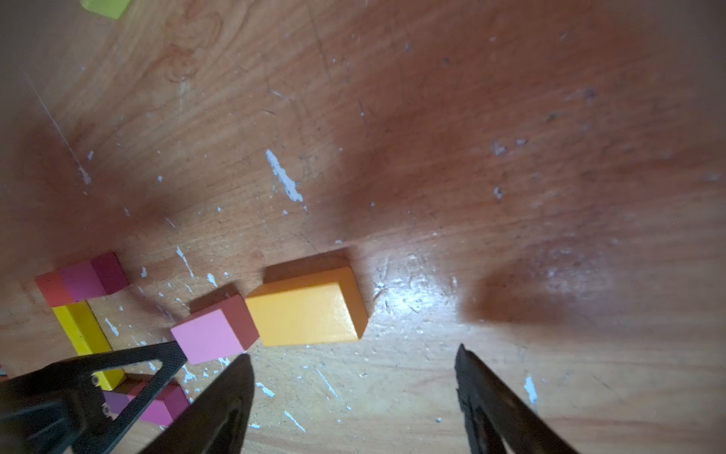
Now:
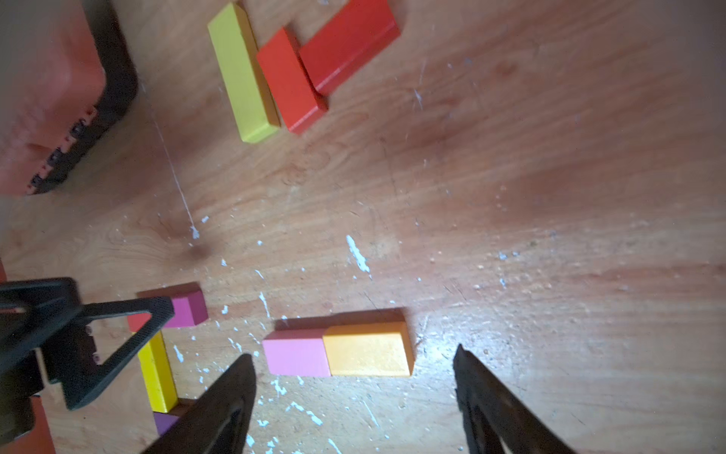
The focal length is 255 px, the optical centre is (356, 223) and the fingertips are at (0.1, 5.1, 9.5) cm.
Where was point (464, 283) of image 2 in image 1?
[439, 202]
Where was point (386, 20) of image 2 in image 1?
out of view
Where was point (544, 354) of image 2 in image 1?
[561, 296]
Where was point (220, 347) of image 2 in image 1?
[150, 317]
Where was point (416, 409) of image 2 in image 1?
[381, 377]
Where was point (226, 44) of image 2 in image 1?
out of view
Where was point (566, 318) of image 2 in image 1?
[599, 240]
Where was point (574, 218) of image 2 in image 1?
[630, 59]
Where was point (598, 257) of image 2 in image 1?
[672, 127]
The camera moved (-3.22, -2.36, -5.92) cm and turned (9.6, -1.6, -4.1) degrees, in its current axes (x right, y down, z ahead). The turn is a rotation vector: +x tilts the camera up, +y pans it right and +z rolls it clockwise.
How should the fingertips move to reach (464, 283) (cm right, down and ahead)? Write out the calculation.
Match in image 1: (439, 202)
Lens distortion: small, but non-square pixels can throw off triangulation
Estimated depth ≈ 16.1 cm
Right of the camera ≈ 6.8 cm
Down from the camera ≈ 3.6 cm
From the fingertips = (right, down, depth) − fingertips = (6.8, 3.6, 16.1) − (0.1, 5.1, 9.5) = (6.7, -1.5, 6.6) cm
Is that point where the fingertips would close? no
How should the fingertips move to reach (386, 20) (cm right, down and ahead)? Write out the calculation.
Match in image 1: out of view, so can't triangulate
Estimated depth ≈ 14.6 cm
Right of the camera ≈ 1.7 cm
Down from the camera ≈ -10.8 cm
From the fingertips = (right, down, depth) − fingertips = (1.7, -10.8, 14.6) − (0.1, 5.1, 9.5) = (1.6, -15.9, 5.1) cm
Is that point where the fingertips would close? no
